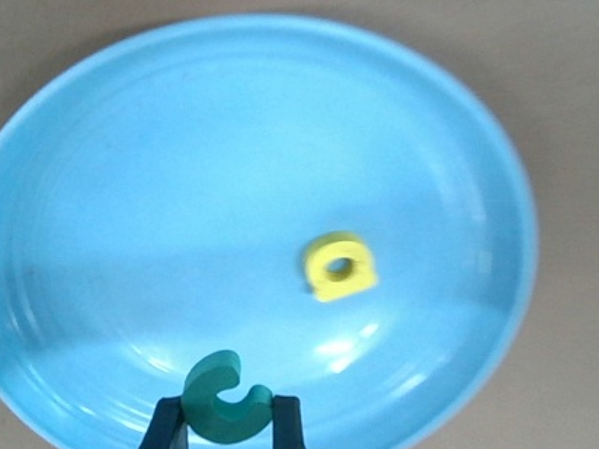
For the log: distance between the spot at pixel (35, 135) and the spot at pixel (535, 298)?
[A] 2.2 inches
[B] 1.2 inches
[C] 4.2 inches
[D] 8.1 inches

[D] 8.1 inches

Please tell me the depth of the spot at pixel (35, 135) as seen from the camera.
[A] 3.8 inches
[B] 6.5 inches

[B] 6.5 inches

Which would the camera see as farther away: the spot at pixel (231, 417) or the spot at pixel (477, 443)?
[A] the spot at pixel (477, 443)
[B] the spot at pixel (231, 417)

[A] the spot at pixel (477, 443)

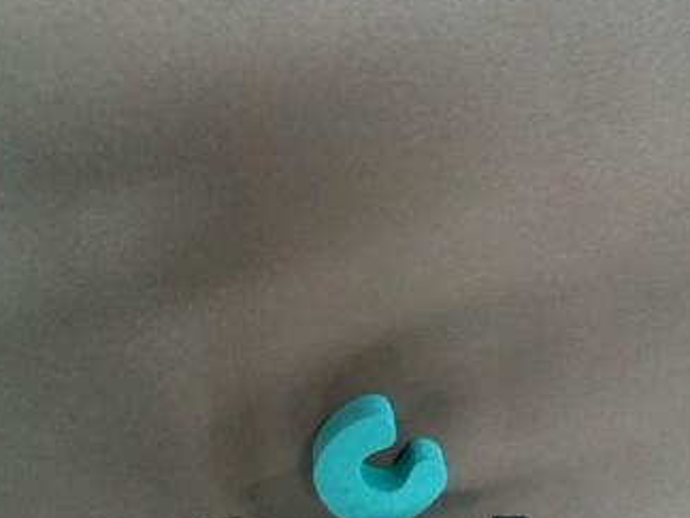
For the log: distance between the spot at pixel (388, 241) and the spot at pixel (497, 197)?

0.8 inches

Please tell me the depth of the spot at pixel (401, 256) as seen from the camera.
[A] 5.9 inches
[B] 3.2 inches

[A] 5.9 inches

